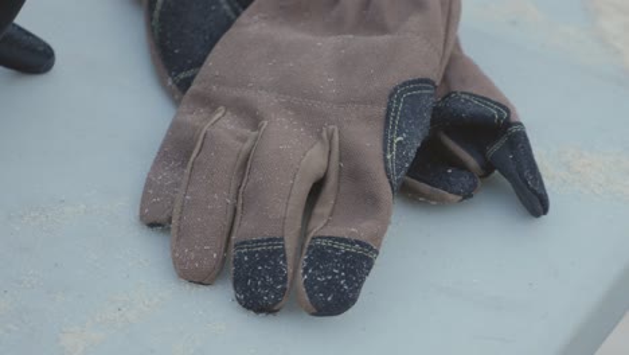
Q: What's the length of the vector from pixel (300, 183) to the glove finger located at (274, 214)? I need it in centimetres.
A: 2.3 cm or so.
Q: Compute the depth of the glove finger located at (274, 214) in camera coordinates. I need it in centimetres.
A: About 61.4 cm from the camera.
Q: Let me know the depth of pixel (522, 93). I need it in centimetres.
A: Somewhere near 75.3 cm.
Q: Along the viewing direction, how far away is pixel (276, 132)? I need it in centimetres.
A: Roughly 64.8 cm from the viewpoint.
